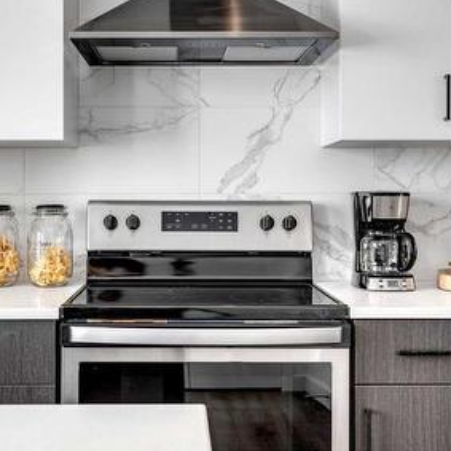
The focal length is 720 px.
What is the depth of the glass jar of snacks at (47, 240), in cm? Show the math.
Opposite edges: (50, 203), (50, 287)
Physical size: about 28.5 cm
Size in the image = 287 - 203 = 84 px
Depth = focal length * physical size / size in the image = 720 * 28.5 / 84 = 244.3 cm
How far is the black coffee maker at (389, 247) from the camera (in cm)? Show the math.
Opposite edges: (384, 191), (384, 291)
Physical size: about 33.4 cm
Size in the image = 291 - 191 = 100 px
Depth = focal length * physical size / size in the image = 720 * 33.4 / 100 = 240.5 cm
